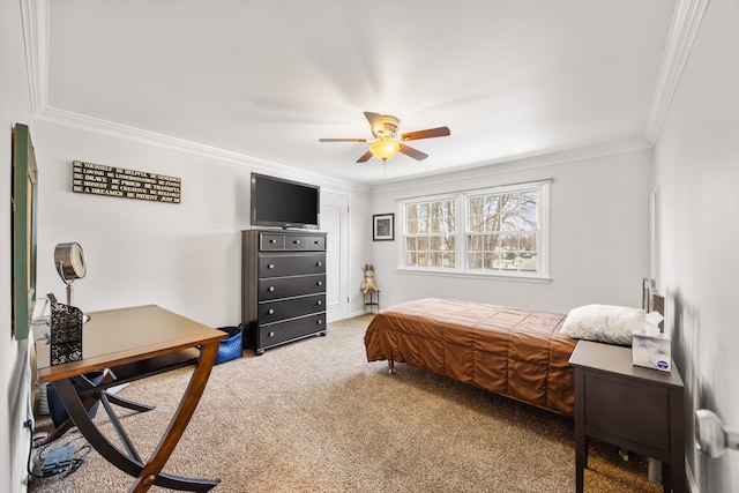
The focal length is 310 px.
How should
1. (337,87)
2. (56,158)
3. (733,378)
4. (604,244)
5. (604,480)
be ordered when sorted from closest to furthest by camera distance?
(733,378) < (604,480) < (337,87) < (56,158) < (604,244)

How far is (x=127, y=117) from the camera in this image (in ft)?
9.14

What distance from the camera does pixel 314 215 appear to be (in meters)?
4.45

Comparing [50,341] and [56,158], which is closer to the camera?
[50,341]

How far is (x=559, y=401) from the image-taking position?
203 centimetres

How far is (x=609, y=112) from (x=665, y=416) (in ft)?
7.98

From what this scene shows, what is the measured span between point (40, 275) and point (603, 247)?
18.1ft

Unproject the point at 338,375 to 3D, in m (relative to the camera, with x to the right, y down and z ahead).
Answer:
(-0.30, 1.26, 3.03)

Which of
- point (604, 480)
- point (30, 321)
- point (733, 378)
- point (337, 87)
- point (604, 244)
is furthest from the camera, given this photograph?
point (604, 244)

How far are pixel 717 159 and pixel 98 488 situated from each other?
3291mm

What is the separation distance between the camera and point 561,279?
3.80m

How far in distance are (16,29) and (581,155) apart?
15.1 ft

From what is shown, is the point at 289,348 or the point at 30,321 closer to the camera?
the point at 30,321

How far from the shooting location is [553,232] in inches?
152

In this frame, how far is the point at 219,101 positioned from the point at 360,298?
3.98 metres

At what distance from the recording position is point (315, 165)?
4.38m

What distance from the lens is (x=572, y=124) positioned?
9.66 feet

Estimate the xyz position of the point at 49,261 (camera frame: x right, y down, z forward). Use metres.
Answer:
(-2.74, 0.13, 2.65)

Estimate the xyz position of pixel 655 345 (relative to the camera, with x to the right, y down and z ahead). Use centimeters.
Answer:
(140, 49, 152)

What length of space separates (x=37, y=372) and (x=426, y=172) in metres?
4.54

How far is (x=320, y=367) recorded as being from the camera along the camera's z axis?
323 centimetres

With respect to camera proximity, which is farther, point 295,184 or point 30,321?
point 295,184

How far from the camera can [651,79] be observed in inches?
84.6
